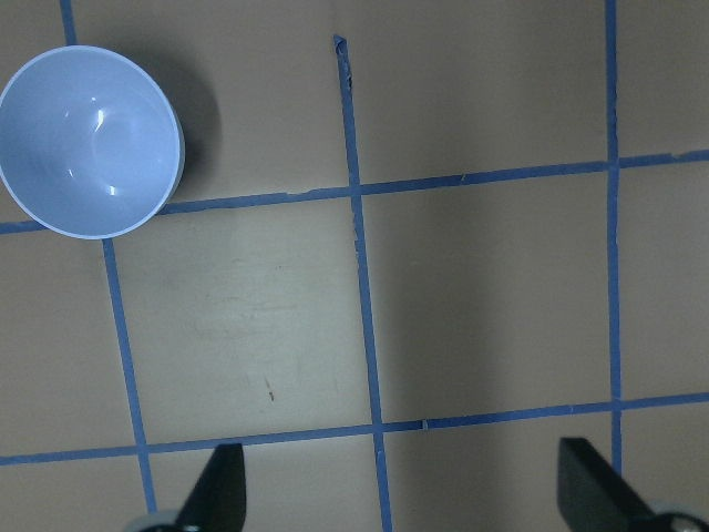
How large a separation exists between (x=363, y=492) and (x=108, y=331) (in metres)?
0.304

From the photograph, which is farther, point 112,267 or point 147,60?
point 112,267

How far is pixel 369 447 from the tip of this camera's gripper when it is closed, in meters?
0.382

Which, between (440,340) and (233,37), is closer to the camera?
(233,37)

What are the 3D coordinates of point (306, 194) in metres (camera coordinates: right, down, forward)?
(-0.048, -0.069, 0.481)

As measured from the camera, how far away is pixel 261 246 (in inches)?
19.24

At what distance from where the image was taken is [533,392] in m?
0.512

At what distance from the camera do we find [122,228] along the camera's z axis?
41.5 cm

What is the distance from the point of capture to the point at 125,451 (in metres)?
0.523

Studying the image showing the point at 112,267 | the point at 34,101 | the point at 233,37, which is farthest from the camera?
the point at 112,267

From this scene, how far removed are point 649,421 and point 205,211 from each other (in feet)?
1.591

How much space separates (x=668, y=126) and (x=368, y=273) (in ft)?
1.004

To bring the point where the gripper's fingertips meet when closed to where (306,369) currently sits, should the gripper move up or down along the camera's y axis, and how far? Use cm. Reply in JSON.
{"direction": "down", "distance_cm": 4.3}

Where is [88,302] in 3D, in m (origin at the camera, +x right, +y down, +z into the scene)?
(-0.261, 0.033, 0.497)

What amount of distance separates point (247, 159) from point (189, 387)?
232 mm

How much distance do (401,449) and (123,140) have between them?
0.397 metres

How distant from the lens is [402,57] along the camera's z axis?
461mm

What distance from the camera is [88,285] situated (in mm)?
494

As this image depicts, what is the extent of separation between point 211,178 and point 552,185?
0.318 meters

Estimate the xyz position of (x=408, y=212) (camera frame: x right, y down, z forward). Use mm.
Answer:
(48, -53, 484)

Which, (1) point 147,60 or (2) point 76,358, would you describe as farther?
(2) point 76,358

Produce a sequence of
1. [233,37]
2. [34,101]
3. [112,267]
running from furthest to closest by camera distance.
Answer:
1. [112,267]
2. [233,37]
3. [34,101]

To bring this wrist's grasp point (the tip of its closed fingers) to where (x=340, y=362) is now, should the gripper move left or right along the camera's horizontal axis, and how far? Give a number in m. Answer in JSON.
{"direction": "left", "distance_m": 0.029}

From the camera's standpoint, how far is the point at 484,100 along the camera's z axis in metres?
0.467

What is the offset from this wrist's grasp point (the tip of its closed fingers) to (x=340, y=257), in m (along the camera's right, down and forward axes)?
(-0.029, -0.067, 0.330)

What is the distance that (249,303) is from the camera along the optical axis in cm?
49.8

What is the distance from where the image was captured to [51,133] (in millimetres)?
443
